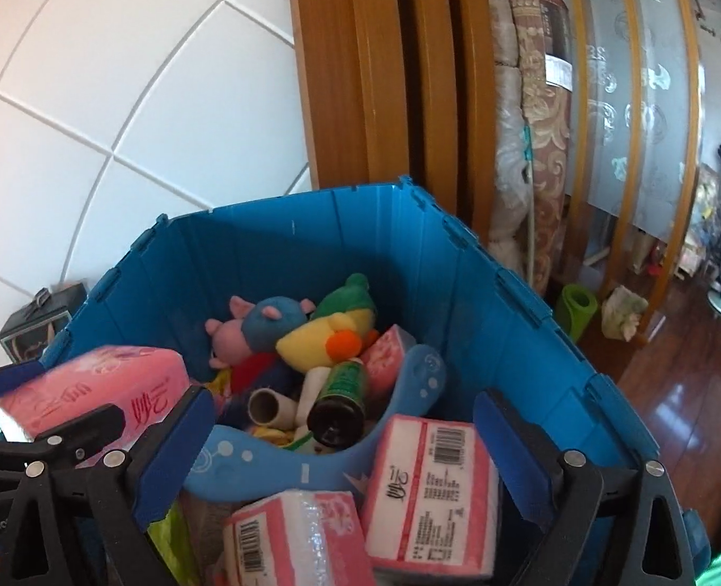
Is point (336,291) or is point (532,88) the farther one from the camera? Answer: Point (532,88)
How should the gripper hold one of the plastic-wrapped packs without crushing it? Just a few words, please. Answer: Gently, by its opposite sides
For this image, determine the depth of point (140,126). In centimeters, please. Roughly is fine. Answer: Approx. 50 centimetres
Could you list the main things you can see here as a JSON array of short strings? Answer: ["blue plastic bin", "pink and white tissue packs", "plush toys", "dark-capped green bottle", "cardboard tube", "curved blue object", "black gripper jaws with blue pads", "white tiled wall", "wooden panels", "wooden floor"]
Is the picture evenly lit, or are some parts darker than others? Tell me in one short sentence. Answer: The lighting is uneven, with a bright wall and darker shadows inside the bin.
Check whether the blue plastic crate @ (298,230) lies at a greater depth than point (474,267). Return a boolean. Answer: True
